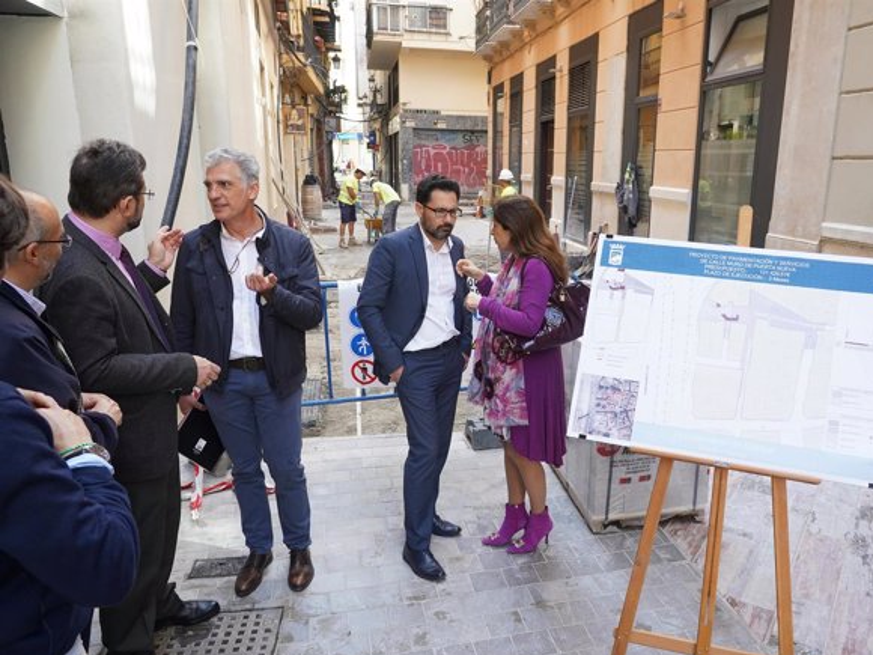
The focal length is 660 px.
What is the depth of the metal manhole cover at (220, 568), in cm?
324.4
